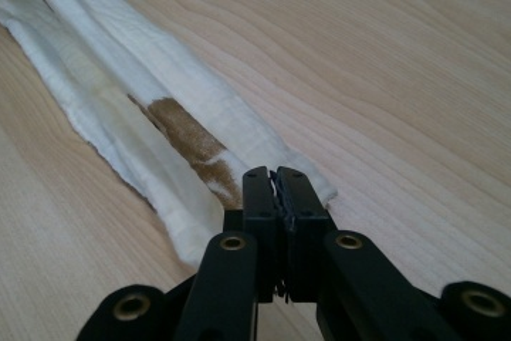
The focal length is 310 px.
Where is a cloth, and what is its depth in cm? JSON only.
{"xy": [122, 93], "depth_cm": 18.4}
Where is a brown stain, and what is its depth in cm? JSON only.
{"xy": [182, 131], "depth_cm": 16.7}
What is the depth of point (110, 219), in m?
0.150
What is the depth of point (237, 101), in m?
0.177
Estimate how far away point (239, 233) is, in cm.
7.2
